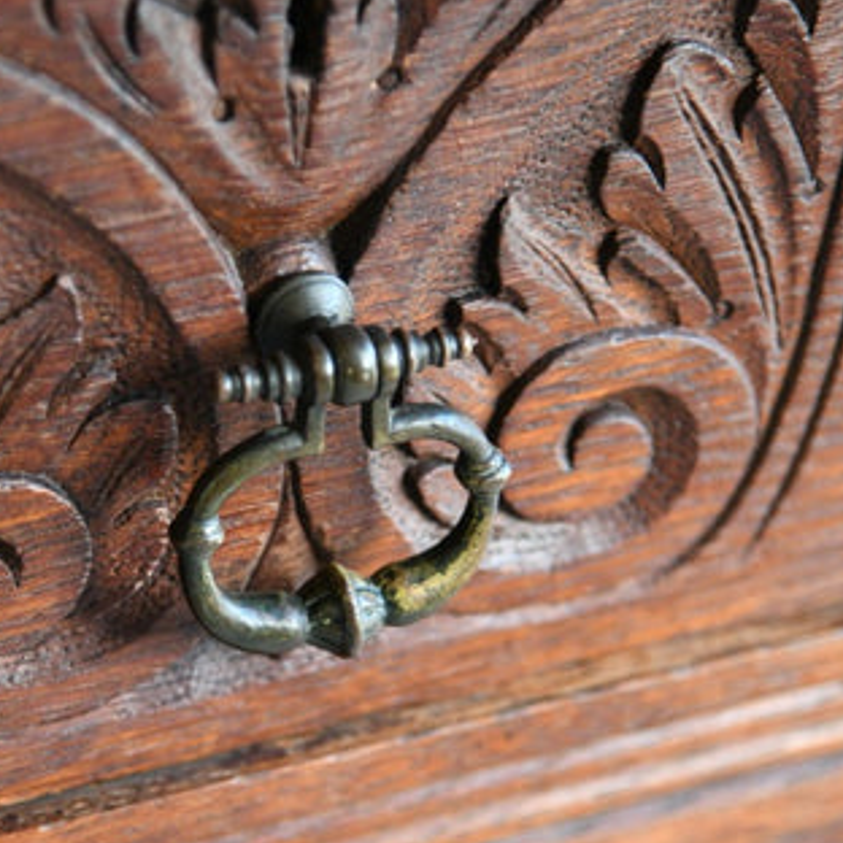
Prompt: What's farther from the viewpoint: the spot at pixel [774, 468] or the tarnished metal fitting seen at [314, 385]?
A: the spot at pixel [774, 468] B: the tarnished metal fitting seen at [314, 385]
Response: A

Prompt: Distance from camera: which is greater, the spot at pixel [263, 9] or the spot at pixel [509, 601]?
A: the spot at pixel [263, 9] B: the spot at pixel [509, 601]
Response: B

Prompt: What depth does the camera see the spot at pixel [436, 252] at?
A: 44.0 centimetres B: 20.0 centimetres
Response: A

